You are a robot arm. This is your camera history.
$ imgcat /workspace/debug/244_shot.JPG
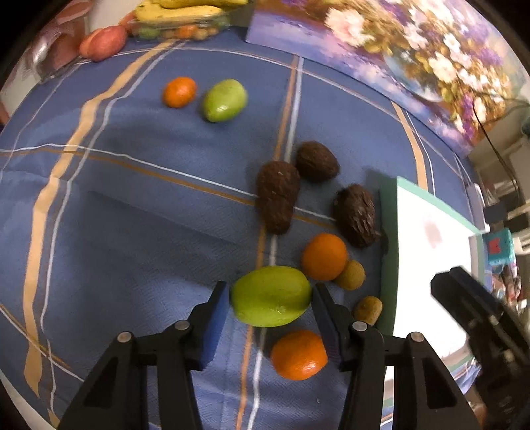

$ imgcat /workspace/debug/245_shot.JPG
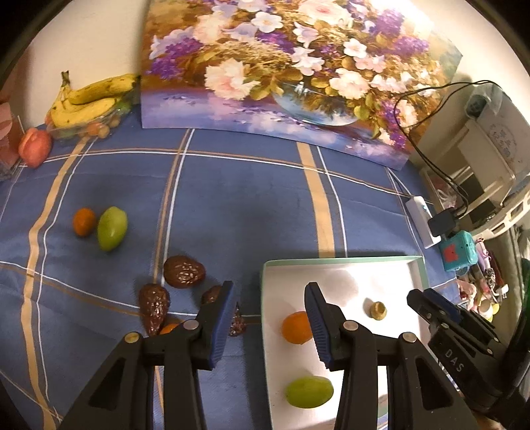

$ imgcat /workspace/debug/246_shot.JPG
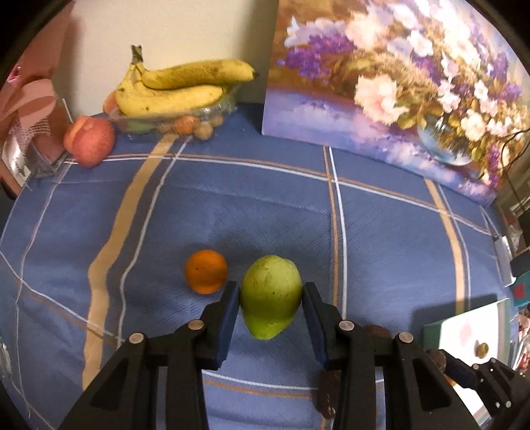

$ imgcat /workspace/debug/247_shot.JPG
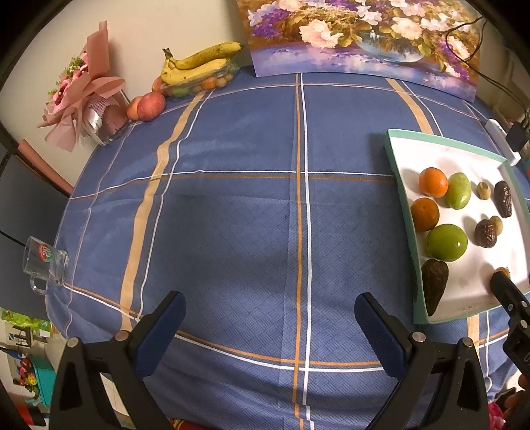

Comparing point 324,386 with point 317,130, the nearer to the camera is point 324,386.
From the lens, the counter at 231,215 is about two hundred twenty-seven millimetres away.
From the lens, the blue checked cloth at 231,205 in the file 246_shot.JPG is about one hundred ninety-nine millimetres away.
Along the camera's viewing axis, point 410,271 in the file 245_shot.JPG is two hundred ninety-four millimetres out.
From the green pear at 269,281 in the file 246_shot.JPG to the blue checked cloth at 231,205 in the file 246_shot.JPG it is one hundred twelve millimetres.
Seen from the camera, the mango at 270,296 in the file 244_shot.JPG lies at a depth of one hundred ten millimetres.
